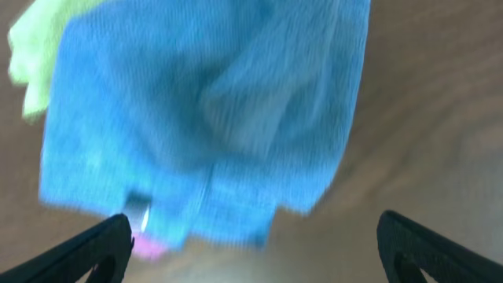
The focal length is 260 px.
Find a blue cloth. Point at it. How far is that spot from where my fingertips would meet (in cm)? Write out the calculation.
Where the fingertips would meet: pixel (248, 234), depth ≈ 9.5 cm
Blue cloth: pixel (205, 86), depth ≈ 15.8 cm
Forward = object depth − fingertip depth = 15.8 − 9.5 = 6.3 cm
Right of the fingertips ≈ -2.7 cm
Down from the fingertips ≈ -6.9 cm
Total distance = √(forward² + right² + down²) = √(6.3² + (-2.7)² + (-6.9)²) = 9.7 cm
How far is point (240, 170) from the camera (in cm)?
17.4
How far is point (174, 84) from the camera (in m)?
0.15
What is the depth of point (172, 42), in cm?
14.6
